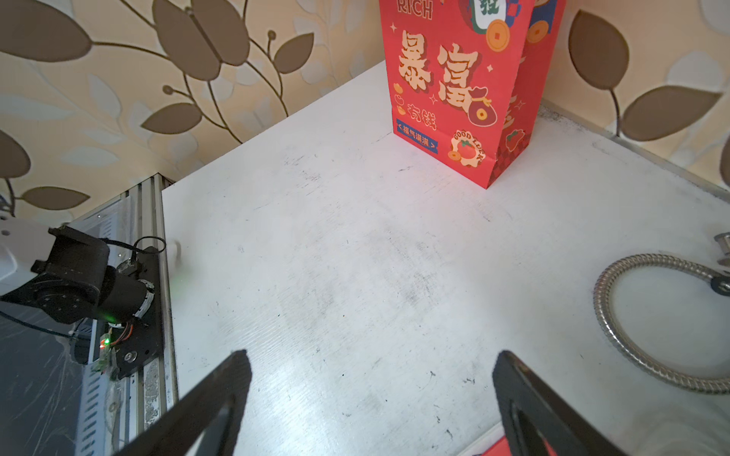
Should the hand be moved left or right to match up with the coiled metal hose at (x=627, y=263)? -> I'm going with right.
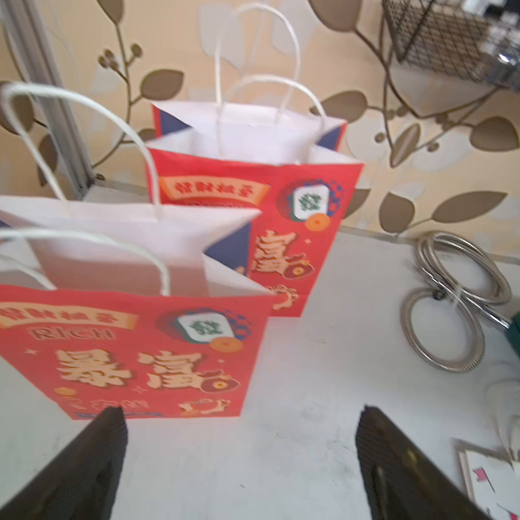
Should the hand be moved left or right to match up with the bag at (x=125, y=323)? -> I'm going with left.
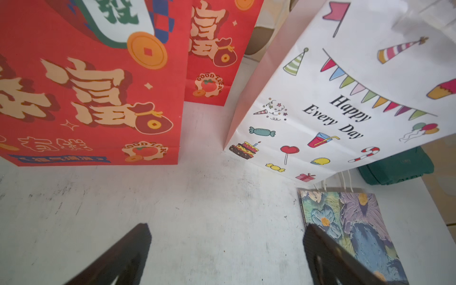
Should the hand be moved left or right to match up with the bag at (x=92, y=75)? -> I'm going with left.
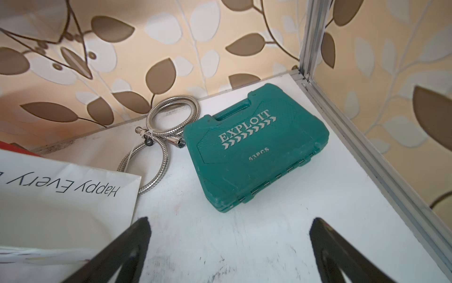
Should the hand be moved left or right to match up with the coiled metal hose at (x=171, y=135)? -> I'm going with left.
